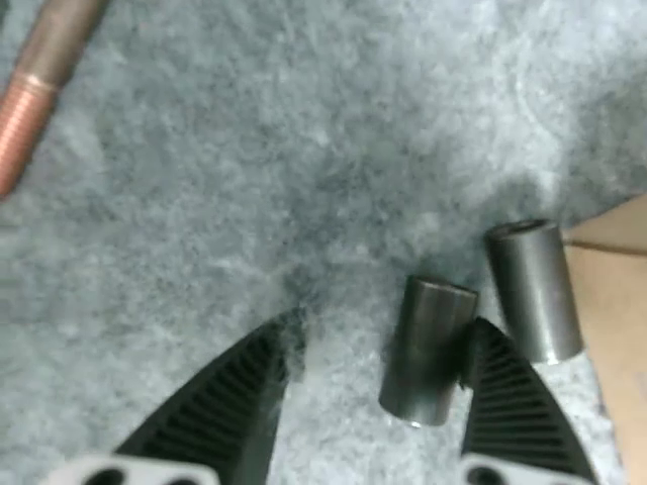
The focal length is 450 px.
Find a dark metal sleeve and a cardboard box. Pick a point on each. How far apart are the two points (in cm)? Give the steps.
Dark metal sleeve: at (429, 349), depth: about 11.5 cm
Cardboard box: at (611, 302), depth: about 11.7 cm
Gap in the image plane: about 4.8 cm
Depth gap = 11.7 - 11.5 = 0.2 cm
Straight-line distance = sqrt(gap in the image plane^2 + depth gap^2) = sqrt(4.8^2 + 0.2^2) = 4.8 cm
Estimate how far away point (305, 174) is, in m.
0.114
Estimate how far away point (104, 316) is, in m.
0.115
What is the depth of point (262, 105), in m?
0.110
